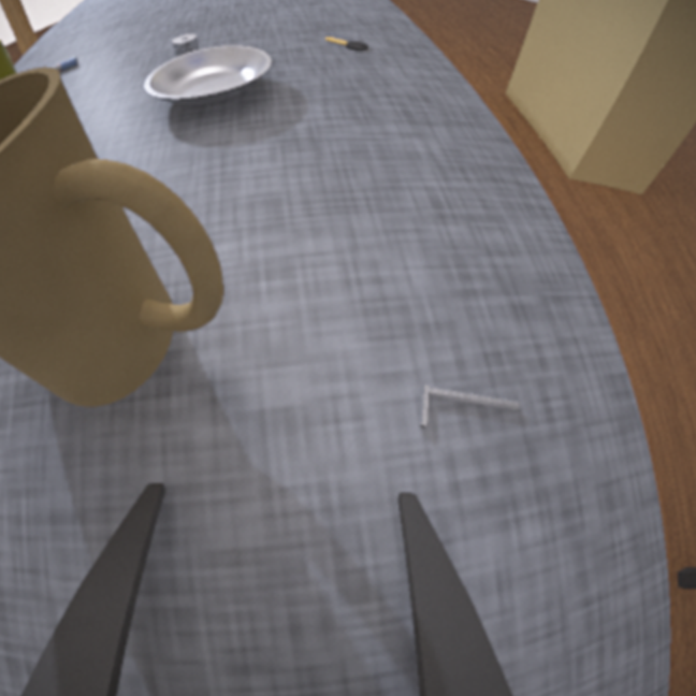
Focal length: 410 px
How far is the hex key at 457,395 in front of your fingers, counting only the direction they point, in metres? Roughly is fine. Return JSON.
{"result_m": 0.03}
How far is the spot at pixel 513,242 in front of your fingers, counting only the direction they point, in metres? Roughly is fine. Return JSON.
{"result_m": 0.11}
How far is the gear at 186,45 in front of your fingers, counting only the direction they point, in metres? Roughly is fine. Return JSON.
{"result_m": 0.31}
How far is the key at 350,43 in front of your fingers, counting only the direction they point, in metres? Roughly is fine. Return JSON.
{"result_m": 0.32}
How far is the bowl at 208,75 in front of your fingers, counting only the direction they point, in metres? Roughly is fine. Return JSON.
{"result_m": 0.26}
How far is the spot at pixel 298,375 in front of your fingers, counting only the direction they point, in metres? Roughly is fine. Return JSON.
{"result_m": 0.04}
